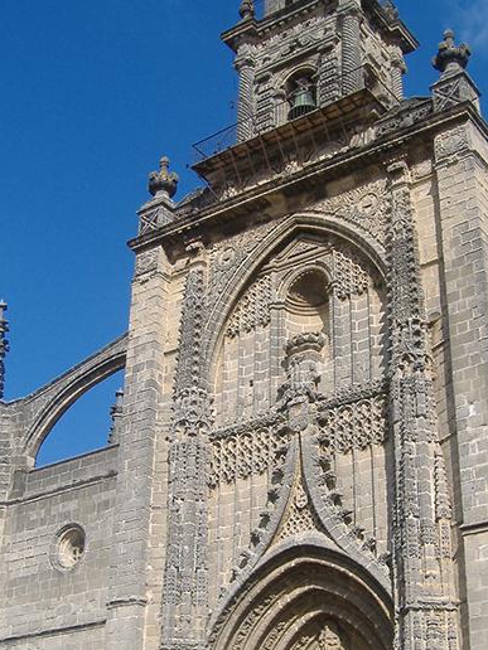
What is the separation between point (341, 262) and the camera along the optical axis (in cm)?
1688

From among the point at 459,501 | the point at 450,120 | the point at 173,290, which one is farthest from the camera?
the point at 173,290

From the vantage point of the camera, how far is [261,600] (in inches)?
594

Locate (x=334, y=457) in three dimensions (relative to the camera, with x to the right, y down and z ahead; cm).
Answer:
(127, 186, 1520)

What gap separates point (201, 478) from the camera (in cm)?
1638

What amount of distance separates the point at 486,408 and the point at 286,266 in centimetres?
509

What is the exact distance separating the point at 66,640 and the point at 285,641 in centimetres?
400

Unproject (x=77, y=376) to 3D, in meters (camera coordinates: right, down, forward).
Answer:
(-3.00, 0.93, 19.96)

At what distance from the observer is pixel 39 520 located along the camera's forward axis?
18.7 m

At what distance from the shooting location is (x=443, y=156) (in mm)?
15820

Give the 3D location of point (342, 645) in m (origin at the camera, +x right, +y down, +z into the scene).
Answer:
(1.32, 4.33, 14.58)

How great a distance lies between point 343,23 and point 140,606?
11.0 m

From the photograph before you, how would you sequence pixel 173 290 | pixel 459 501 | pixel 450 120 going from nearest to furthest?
pixel 459 501 < pixel 450 120 < pixel 173 290

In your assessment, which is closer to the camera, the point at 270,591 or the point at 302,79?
the point at 270,591

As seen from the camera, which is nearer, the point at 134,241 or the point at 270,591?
the point at 270,591

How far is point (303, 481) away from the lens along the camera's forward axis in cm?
1519

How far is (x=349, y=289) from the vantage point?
54.3 ft

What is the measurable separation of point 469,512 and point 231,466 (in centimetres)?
441

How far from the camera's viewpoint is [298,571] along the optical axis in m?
14.8

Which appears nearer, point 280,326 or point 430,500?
point 430,500

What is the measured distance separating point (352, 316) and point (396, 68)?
7114 millimetres

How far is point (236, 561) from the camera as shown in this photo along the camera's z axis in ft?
50.8

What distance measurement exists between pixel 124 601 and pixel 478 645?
5767mm
